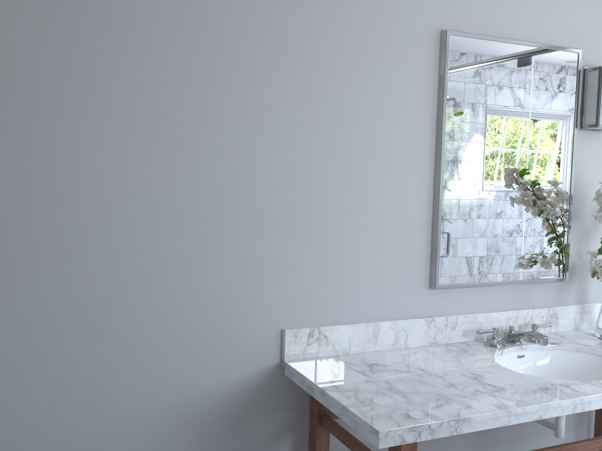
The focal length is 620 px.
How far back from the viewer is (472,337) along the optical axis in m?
2.50

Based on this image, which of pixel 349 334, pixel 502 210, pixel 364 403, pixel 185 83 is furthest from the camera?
pixel 502 210

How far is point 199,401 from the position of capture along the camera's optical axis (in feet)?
6.78

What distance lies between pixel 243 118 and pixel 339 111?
36cm

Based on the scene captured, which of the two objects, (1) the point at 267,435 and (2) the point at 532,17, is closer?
(1) the point at 267,435

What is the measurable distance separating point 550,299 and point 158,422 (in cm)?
170

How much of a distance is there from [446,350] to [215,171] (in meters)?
1.10

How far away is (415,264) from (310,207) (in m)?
0.50

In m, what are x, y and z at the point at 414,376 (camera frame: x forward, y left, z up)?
(2.05, -0.37, -0.49)

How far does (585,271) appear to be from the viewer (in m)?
2.76

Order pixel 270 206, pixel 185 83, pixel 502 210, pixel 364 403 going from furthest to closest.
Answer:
1. pixel 502 210
2. pixel 270 206
3. pixel 185 83
4. pixel 364 403

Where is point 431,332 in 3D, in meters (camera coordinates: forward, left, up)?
(2.41, -0.50, -0.41)

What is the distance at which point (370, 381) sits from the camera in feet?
6.48

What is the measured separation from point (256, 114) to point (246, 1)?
366mm

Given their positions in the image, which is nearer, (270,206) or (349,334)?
(270,206)

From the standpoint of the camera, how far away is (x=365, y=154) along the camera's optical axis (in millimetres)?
2244

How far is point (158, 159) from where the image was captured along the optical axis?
1.94 m

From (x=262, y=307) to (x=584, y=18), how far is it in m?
1.83

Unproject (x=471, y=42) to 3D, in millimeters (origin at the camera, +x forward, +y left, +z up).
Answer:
(2362, -650, 697)

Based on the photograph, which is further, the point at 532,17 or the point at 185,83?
the point at 532,17

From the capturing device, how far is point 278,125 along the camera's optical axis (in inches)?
82.5

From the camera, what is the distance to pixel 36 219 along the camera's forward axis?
1808mm

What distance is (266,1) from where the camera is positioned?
6.68ft
